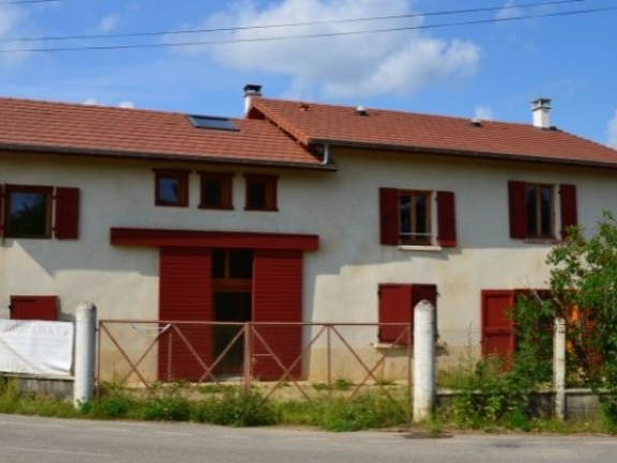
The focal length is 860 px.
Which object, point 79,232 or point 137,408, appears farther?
point 79,232

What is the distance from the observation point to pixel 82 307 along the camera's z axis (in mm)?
13720

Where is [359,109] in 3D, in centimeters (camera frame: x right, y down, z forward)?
(135, -326, 2312)

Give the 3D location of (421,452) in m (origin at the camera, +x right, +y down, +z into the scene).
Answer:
(1.40, 2.74, 10.74)

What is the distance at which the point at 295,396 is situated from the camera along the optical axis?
14813 millimetres

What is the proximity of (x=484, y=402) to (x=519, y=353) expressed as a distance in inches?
45.8

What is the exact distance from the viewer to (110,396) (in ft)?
45.0

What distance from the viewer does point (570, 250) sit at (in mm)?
14718

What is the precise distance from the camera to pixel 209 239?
719 inches

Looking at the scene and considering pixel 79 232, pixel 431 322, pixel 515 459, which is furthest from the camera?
pixel 79 232

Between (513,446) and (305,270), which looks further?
(305,270)

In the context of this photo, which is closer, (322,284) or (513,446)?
(513,446)

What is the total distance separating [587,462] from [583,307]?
13.9ft

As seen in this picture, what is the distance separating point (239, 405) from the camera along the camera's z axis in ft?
43.1

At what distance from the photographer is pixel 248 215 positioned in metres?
18.7

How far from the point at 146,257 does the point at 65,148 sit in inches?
110

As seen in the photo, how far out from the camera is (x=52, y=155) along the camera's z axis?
17.3m

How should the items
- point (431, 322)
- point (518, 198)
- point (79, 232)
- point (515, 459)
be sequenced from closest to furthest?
point (515, 459)
point (431, 322)
point (79, 232)
point (518, 198)

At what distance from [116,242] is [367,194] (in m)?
5.83

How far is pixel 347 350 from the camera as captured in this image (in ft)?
63.2

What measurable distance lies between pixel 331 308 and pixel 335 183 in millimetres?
2813

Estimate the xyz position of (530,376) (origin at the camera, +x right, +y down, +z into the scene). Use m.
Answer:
(3.49, 2.28, 13.71)

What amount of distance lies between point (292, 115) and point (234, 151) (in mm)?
3149
